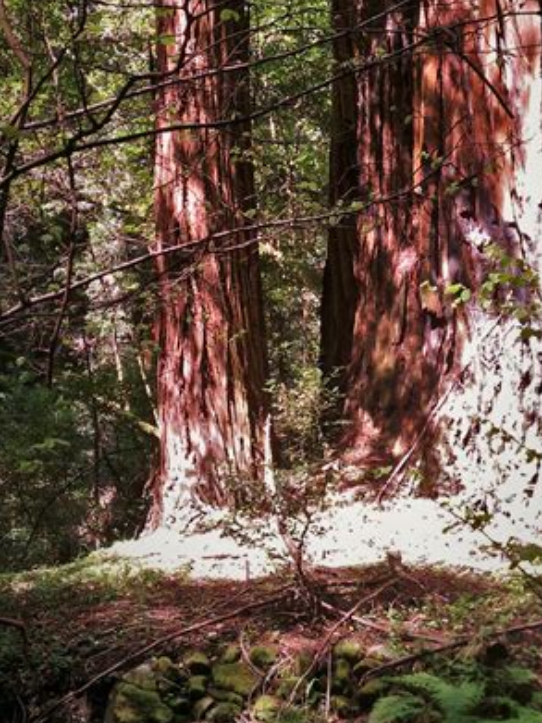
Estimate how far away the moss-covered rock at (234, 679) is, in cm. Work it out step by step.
Edge pixels: (211, 679), (259, 679)
Actual span ≈ 21.4 cm
Span in the image = 259 - 211 = 48 px
Focal length ≈ 1180 px
Depth = focal length × actual span / span in the image = 1180 × 21.4 / 48 = 526.1 cm
